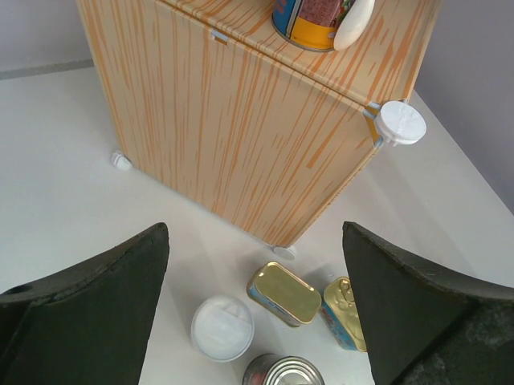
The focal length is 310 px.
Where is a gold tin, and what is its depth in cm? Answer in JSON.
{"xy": [274, 288], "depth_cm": 42.7}
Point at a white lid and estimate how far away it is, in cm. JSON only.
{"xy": [222, 328], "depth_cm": 32.5}
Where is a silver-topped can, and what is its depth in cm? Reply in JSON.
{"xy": [270, 369], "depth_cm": 33.0}
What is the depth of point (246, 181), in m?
0.385
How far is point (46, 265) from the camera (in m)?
0.422
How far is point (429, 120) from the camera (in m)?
0.739
